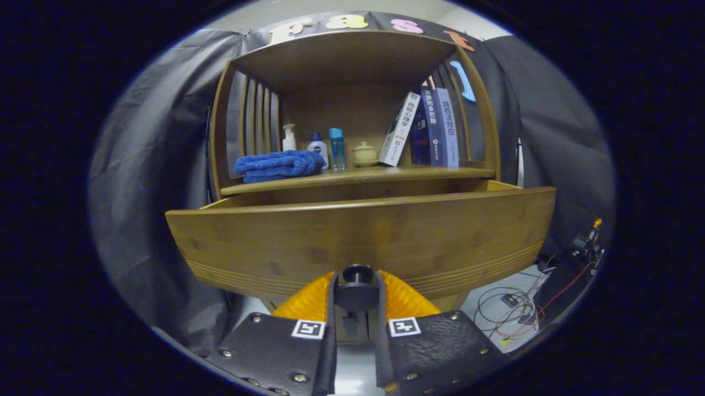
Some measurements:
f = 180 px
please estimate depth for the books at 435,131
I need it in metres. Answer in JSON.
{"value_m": 0.396}

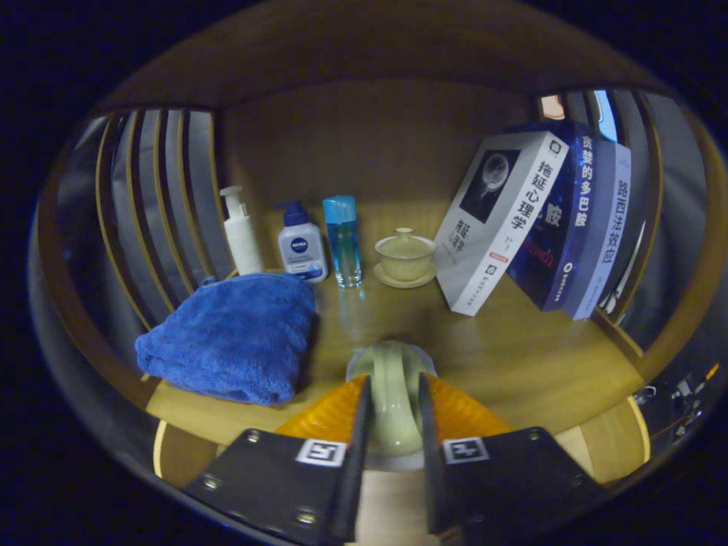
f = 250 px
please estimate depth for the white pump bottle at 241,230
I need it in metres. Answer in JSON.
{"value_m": 0.325}

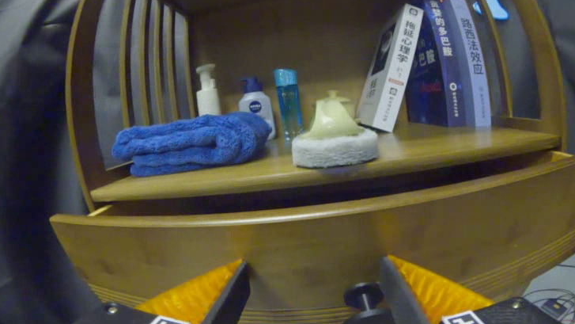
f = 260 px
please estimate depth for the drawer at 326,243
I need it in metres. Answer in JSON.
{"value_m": 0.138}

